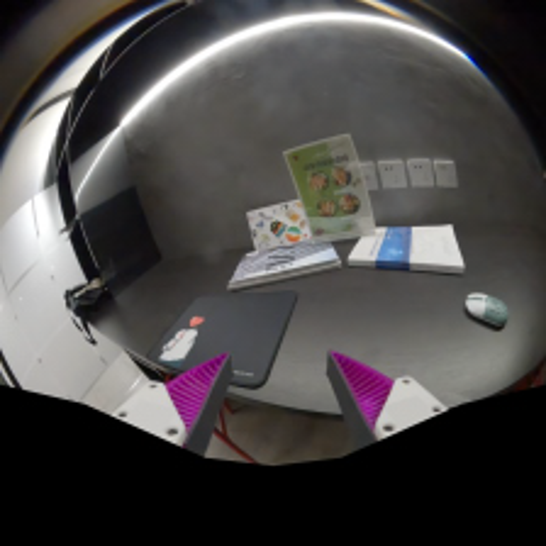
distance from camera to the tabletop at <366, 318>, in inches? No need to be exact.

It's about 13 in away.

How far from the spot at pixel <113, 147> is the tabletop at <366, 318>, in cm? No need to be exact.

Close to 141 cm.

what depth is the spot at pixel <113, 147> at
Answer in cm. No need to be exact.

The spot at pixel <113, 147> sits about 77 cm away.

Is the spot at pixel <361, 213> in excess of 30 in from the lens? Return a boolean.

false

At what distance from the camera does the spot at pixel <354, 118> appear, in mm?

That's 492 mm.

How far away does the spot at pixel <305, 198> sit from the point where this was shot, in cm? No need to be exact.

Approximately 62 cm.

